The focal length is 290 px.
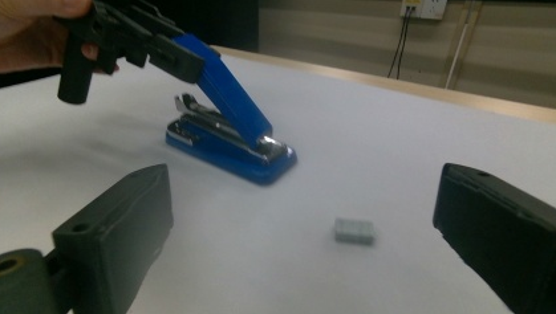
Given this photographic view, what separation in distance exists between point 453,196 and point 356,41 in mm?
1473

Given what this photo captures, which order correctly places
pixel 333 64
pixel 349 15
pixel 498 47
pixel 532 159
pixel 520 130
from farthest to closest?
pixel 333 64, pixel 349 15, pixel 498 47, pixel 520 130, pixel 532 159

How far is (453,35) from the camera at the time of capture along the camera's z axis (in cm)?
121.7

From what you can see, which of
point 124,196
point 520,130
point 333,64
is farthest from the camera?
point 333,64

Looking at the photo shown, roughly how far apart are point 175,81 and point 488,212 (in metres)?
0.437

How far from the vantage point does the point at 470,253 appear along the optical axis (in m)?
0.077

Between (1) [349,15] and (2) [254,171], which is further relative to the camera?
(1) [349,15]

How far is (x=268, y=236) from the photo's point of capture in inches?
7.46

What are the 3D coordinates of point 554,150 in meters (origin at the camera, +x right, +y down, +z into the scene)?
(0.247, -0.006, 0.258)

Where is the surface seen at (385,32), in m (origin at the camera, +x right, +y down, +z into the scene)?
(0.491, -0.571, 1.312)

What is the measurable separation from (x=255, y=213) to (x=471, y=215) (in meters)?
0.149

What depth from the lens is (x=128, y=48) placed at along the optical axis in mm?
213

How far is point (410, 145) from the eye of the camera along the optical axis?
0.272 metres

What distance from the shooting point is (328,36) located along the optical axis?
1451 mm

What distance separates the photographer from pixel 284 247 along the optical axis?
18.2 cm

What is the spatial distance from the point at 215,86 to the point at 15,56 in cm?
17.4

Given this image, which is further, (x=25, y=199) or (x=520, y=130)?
(x=520, y=130)

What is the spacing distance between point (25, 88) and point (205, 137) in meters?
0.369

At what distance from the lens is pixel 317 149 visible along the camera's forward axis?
271 millimetres

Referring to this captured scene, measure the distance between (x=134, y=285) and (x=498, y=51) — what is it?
151.8 centimetres

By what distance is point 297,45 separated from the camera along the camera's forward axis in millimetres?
1561

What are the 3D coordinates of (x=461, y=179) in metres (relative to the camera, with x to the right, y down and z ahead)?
(0.050, 0.006, 0.079)

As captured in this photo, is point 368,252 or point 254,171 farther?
point 254,171
